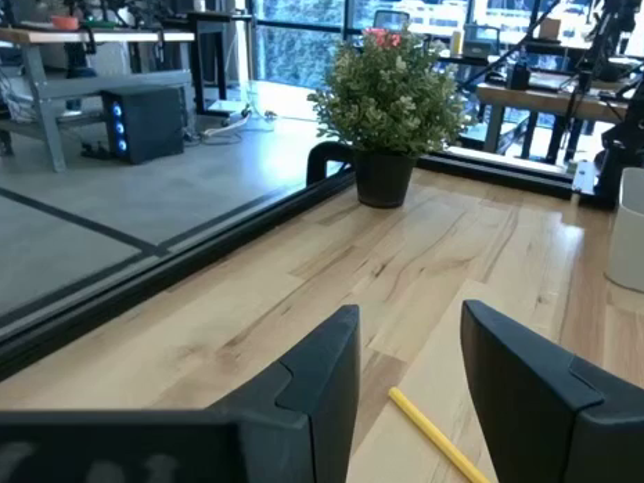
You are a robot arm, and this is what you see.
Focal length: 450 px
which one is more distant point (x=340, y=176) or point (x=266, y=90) Point (x=266, y=90)
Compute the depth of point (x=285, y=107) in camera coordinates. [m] 4.87 meters
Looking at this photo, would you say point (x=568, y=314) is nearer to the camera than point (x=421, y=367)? No
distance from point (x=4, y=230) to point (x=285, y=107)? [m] 2.98 meters
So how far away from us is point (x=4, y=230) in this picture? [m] 2.59 meters
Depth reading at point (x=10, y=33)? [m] 2.90 meters
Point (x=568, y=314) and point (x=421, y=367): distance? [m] 0.16 meters
